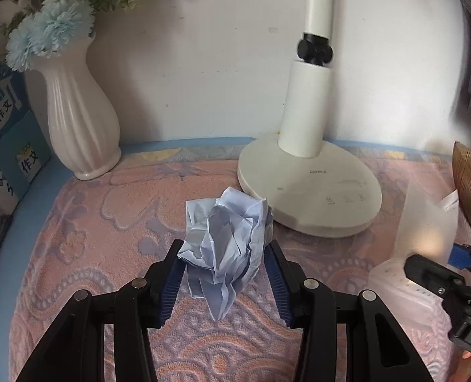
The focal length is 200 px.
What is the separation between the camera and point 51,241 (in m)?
0.13

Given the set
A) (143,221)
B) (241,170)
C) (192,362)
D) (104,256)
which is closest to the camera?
(192,362)

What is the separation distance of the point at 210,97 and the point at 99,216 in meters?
0.19

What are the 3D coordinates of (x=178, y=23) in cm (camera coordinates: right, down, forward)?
(-6.0, -18.9, 16.4)

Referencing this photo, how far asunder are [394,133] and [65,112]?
0.50 metres

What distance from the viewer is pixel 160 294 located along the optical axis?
0.07m

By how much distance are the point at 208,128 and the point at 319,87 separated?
16.0cm

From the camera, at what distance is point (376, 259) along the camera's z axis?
137mm

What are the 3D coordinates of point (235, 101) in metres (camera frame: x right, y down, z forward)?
(0.001, -0.114, 0.245)

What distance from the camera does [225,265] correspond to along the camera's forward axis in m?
0.09

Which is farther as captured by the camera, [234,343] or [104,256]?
[104,256]

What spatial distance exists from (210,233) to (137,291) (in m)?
0.04

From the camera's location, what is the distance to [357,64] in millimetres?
206

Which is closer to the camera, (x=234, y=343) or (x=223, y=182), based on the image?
(x=234, y=343)

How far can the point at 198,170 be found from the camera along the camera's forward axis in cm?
20.6

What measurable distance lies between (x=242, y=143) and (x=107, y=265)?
0.21 metres

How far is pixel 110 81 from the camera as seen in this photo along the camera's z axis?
196mm

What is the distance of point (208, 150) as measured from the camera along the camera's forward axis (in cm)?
24.3

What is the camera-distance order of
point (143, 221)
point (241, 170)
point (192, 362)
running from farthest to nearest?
point (241, 170) > point (143, 221) > point (192, 362)

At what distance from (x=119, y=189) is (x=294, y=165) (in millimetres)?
181

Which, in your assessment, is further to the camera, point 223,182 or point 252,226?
point 223,182

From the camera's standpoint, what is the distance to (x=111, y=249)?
0.436ft

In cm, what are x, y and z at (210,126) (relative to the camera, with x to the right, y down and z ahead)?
(-3.3, -8.8, 26.7)
